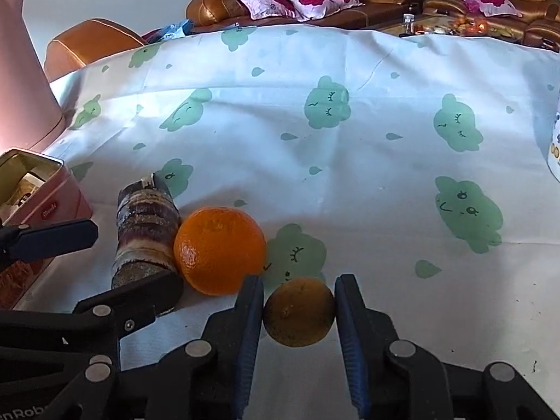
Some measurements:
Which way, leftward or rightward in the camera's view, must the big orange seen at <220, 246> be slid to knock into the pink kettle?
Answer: Leftward
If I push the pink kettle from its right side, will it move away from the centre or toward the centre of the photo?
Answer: Away from the centre
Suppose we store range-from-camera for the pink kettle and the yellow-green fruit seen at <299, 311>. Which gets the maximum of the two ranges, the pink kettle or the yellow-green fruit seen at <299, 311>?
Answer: The pink kettle
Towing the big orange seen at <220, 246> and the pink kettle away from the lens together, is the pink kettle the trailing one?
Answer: No
